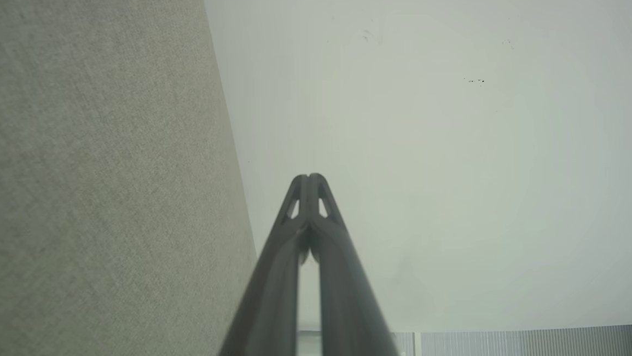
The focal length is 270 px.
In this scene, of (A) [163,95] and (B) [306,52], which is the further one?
(B) [306,52]

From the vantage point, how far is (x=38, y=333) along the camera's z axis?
0.134m

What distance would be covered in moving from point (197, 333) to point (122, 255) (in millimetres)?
147

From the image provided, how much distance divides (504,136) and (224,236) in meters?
0.519

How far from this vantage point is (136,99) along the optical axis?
0.621 feet

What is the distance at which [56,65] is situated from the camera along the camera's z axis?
132 millimetres

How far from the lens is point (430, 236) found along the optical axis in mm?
666

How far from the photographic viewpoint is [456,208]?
0.600 meters

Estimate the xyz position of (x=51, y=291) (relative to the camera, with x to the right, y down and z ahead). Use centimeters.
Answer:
(-14.0, 6.0, 14.0)

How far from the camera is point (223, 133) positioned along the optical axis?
33.6 centimetres

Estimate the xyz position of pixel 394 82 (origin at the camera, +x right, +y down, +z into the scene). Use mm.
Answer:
(142, -170, 466)

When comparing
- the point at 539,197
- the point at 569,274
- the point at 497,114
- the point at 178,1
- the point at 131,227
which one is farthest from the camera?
the point at 569,274

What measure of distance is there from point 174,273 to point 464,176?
0.536 meters

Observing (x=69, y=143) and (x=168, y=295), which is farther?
(x=168, y=295)

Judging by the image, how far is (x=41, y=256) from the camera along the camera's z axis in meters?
0.134

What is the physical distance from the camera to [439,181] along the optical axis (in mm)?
559

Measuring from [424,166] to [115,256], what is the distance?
0.513 metres

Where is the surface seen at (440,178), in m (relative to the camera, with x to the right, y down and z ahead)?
(0.263, 0.000, 0.555)

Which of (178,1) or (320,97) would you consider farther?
(320,97)

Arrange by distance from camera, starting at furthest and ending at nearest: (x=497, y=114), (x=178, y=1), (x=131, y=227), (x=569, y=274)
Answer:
(x=569, y=274) → (x=497, y=114) → (x=178, y=1) → (x=131, y=227)

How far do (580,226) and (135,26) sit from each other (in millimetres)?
885

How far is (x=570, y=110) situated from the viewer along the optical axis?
45.7 centimetres

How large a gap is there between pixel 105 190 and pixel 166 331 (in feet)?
0.467
